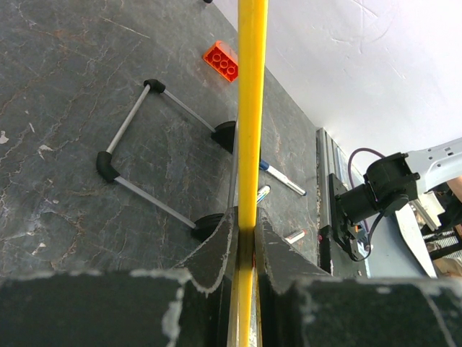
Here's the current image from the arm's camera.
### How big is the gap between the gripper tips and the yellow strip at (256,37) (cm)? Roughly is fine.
9

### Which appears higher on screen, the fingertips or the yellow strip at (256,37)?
the yellow strip at (256,37)

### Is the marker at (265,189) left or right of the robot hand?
right

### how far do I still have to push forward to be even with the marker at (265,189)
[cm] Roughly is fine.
17

